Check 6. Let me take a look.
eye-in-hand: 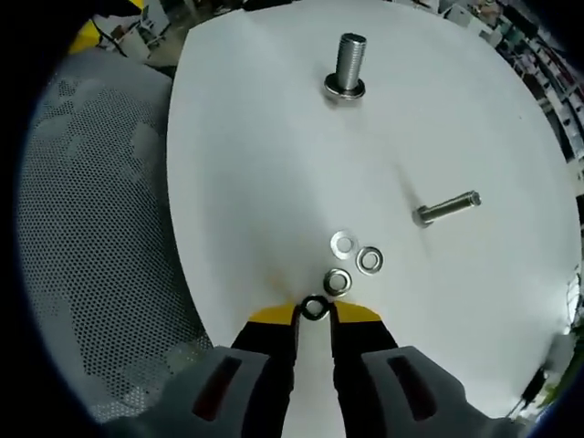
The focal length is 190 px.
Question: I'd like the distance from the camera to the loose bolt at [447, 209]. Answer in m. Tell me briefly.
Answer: 0.094 metres.

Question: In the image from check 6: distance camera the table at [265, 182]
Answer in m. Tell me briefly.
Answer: Approximately 0.138 metres.

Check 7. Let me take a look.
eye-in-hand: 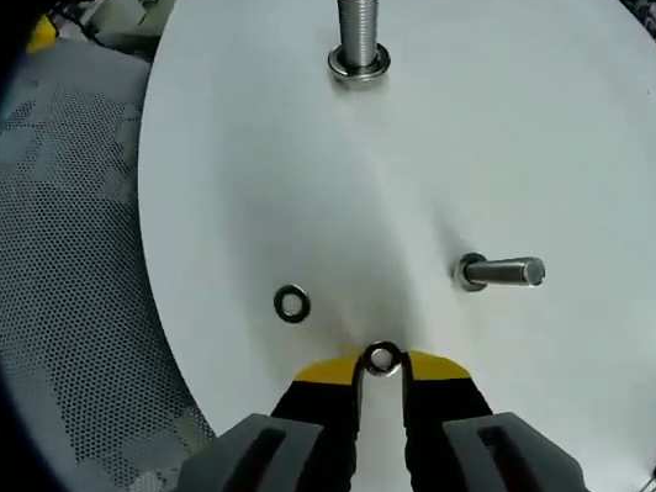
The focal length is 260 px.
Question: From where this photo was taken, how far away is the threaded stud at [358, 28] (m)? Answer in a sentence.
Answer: It's 0.095 metres away.

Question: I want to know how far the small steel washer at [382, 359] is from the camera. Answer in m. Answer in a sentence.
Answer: That's 0.123 metres.

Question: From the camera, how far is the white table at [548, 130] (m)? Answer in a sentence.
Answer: It's 0.118 metres away.

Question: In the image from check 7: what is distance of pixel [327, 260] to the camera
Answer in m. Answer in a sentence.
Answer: It's about 0.132 metres away.

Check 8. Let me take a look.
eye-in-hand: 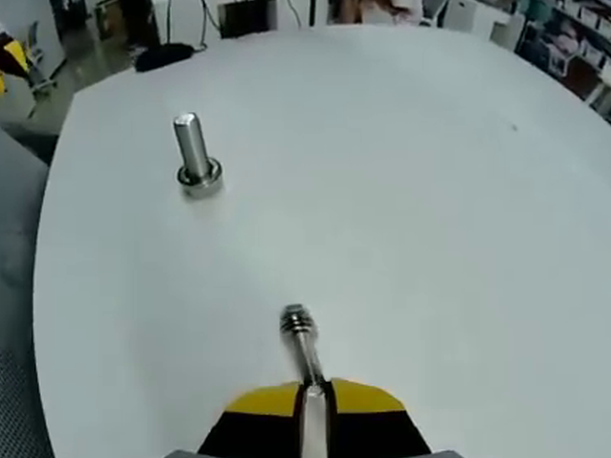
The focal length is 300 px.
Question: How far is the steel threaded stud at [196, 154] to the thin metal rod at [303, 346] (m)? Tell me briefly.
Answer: Roughly 0.155 metres.

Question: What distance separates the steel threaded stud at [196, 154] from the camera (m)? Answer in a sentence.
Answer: That's 0.214 metres.

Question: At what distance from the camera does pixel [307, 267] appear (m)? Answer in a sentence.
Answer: I'd say 0.204 metres.

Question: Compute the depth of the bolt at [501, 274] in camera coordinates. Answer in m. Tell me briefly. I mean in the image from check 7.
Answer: Maybe 0.079 metres.

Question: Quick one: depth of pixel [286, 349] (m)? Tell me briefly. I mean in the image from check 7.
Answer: Looks like 0.131 metres.

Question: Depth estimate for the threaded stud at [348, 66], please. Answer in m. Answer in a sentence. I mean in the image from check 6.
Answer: The camera is 0.109 metres from the threaded stud at [348, 66].

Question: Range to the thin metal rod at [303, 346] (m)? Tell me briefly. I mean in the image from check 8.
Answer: About 0.159 metres.

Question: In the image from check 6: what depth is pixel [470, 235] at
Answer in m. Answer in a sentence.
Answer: That's 0.128 metres.

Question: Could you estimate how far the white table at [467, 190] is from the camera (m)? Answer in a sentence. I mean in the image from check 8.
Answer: The camera is 0.258 metres from the white table at [467, 190].

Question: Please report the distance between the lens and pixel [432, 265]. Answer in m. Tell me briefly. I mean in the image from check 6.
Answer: Looks like 0.125 metres.

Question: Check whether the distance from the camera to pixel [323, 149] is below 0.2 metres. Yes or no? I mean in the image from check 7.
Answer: yes

